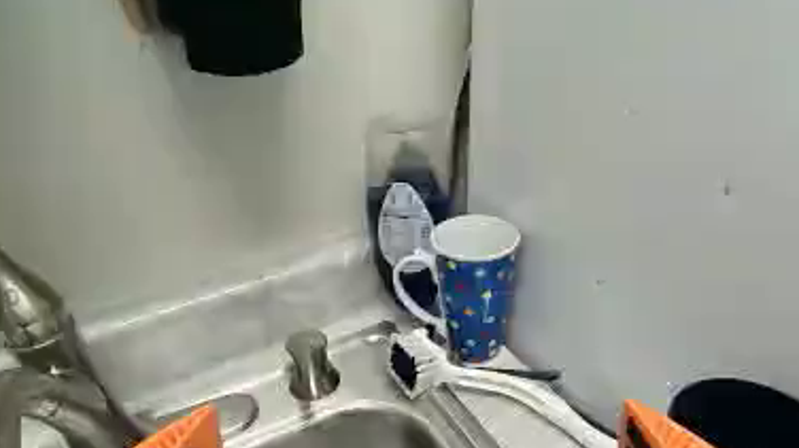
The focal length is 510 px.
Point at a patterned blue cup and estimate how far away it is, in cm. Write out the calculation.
Position in the image: (477, 296)
Opposite edges: (432, 238), (507, 316)
Span in the image = sqrt((507 - 432)^2 + (316 - 238)^2) = 108 px
Physical span: about 11.5 cm
Depth = focal length * physical span / span in the image = 510 * 11.5 / 108 = 54.3 cm
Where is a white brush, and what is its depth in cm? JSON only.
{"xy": [513, 385], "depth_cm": 50.5}
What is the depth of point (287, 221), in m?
0.559
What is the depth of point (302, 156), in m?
0.529
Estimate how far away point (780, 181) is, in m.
0.279
